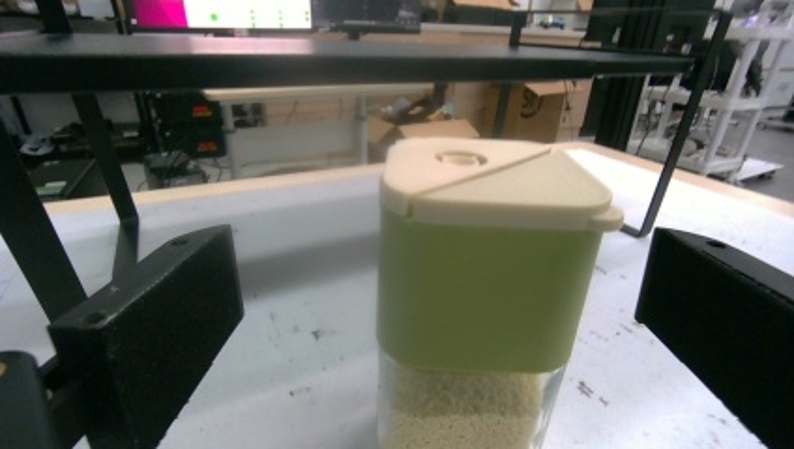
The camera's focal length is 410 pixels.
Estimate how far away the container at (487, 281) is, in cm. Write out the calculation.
Actual size ≈ 5.6 cm
Opposite edges: (379, 292), (585, 298)
Size in the image = √((585 - 379)² + (298 - 292)²) = 206 px
Depth = focal length · actual size / size in the image = 410 · 5.6 / 206 = 11.1 cm
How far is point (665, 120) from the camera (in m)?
2.63
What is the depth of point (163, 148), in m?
2.51
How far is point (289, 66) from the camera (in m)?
0.17
